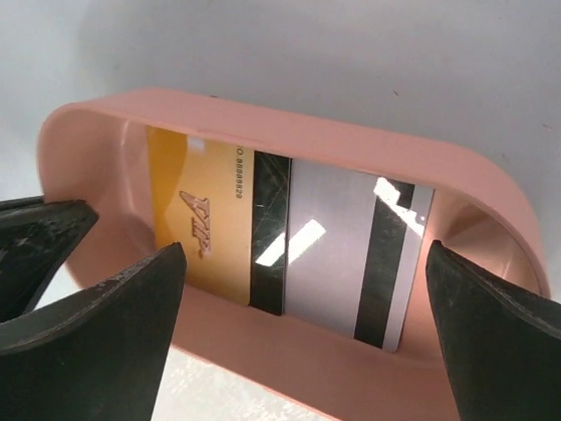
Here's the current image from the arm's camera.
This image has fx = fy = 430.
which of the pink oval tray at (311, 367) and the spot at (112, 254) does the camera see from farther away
the spot at (112, 254)

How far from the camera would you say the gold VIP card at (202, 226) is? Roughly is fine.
~0.19 m

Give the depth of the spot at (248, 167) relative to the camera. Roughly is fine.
~0.17 m

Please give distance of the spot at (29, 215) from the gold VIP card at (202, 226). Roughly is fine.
~0.07 m

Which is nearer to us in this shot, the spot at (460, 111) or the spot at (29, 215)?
the spot at (460, 111)

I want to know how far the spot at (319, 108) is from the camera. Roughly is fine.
~0.17 m

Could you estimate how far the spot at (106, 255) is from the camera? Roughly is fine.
~0.21 m

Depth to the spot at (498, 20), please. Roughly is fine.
~0.14 m

